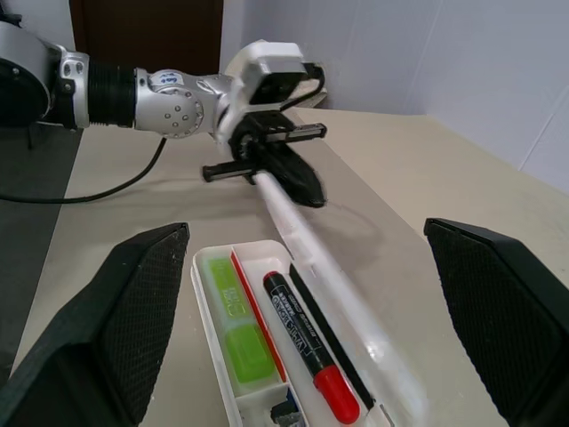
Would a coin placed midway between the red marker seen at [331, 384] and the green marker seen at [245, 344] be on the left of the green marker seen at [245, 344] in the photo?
no

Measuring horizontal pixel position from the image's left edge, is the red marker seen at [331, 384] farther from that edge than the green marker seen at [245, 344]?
yes

